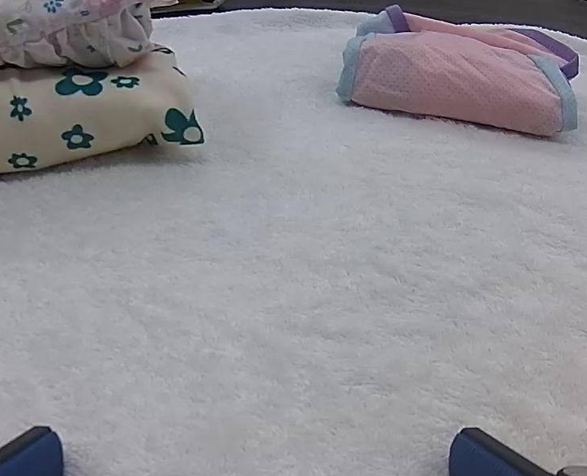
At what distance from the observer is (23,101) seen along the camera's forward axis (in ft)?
0.84

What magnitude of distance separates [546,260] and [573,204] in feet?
0.20

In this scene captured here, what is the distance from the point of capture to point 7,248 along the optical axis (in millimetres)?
224

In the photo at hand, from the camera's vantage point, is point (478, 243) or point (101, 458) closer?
point (101, 458)

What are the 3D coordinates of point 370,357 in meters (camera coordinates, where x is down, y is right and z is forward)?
(0.037, 0.024, 0.183)

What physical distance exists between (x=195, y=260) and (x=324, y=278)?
4.9cm

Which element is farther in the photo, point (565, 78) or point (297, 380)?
point (565, 78)

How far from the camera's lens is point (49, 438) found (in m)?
0.13

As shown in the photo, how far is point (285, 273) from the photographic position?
21.7 cm

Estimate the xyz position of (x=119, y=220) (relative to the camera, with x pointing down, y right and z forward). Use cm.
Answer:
(-0.8, -7.3, 24.4)

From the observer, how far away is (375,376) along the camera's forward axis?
6.93 inches

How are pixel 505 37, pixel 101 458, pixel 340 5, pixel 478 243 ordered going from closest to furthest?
pixel 101 458
pixel 478 243
pixel 505 37
pixel 340 5

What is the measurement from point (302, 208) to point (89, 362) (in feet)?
0.38

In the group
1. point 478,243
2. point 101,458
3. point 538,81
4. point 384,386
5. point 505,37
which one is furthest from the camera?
point 505,37

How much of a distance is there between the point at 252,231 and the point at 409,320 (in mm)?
76

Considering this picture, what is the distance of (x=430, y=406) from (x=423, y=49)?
25.3 cm

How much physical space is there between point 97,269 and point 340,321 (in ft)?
0.30

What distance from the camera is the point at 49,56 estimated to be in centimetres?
25.6

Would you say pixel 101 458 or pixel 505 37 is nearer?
pixel 101 458

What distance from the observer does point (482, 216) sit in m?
0.26

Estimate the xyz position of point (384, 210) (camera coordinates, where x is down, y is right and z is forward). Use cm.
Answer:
(-1.2, 4.0, 25.8)

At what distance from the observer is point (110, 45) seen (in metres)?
0.26

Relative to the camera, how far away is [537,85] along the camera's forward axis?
13.22 inches
